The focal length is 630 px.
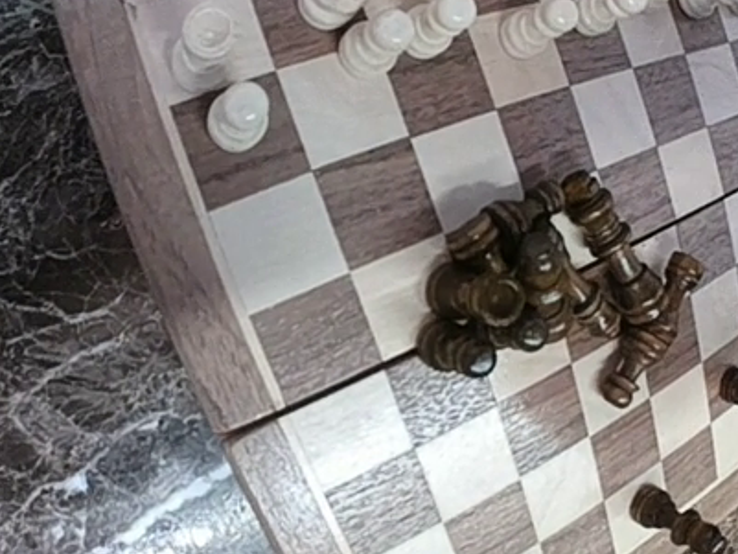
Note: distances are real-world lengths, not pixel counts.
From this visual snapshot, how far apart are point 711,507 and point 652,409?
7.1 centimetres

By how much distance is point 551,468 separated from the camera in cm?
20.6

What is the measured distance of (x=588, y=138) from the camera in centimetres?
20.0

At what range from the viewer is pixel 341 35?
0.560 feet

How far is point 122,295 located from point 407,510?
110 mm

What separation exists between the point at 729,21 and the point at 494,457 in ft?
0.658

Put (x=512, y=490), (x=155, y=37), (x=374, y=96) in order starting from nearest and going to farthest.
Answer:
(x=155, y=37) → (x=374, y=96) → (x=512, y=490)

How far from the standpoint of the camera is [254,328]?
0.557 feet

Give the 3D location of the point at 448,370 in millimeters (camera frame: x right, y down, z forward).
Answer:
(23, 27, 178)

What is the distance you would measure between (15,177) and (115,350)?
0.200 feet

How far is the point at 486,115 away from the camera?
7.36 inches

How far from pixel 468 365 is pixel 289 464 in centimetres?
5.9

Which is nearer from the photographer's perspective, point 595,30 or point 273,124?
point 273,124

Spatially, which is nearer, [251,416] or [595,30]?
[251,416]

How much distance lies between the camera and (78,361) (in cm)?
17.9

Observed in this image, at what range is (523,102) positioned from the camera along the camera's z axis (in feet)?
0.625

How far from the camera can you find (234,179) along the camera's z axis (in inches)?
6.50

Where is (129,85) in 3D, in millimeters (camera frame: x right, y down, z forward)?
(-63, -50, 154)

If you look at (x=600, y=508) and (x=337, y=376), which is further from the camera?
(x=600, y=508)

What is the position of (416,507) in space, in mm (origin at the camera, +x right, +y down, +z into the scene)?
(15, 73, 190)

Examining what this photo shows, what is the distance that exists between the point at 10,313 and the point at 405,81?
137mm

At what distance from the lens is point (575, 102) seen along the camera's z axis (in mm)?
197

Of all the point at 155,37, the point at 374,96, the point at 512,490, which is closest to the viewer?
the point at 155,37
